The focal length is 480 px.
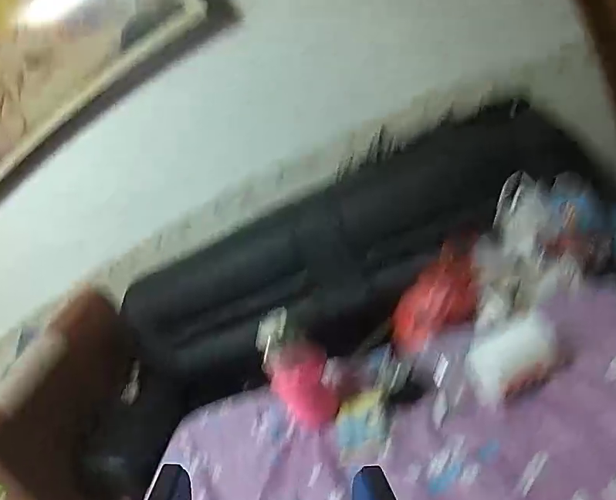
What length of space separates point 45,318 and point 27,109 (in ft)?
3.533

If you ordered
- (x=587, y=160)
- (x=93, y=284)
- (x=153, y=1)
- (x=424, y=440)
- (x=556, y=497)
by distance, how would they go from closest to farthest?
(x=556, y=497) → (x=424, y=440) → (x=587, y=160) → (x=153, y=1) → (x=93, y=284)

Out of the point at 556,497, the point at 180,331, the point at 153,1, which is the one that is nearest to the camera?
the point at 556,497

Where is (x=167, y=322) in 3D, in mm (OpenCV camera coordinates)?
(-551, 276, 1783)

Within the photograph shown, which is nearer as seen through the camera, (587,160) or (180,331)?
(587,160)

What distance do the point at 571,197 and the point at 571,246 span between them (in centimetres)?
14.1

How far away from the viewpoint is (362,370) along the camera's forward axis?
78.0 centimetres

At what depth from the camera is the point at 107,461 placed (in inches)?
54.20

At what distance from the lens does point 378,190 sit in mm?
1566

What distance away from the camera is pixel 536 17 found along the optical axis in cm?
144.0

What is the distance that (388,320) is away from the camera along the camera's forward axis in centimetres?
149.4

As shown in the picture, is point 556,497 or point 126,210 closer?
point 556,497

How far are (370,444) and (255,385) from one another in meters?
1.059

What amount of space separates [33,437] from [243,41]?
1570 millimetres

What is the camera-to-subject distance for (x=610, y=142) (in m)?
1.587

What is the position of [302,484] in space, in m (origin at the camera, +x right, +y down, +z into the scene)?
(-0.004, 0.336, 0.625)

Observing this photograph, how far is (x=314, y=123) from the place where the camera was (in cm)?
170.1

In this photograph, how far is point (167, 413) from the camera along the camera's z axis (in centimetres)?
163.3

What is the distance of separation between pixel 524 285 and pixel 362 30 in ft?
3.302

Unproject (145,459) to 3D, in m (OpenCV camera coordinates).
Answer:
(-0.555, 0.701, 1.430)

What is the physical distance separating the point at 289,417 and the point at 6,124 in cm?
180.0

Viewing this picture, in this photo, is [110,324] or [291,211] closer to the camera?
[291,211]

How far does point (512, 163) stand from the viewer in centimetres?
144.4
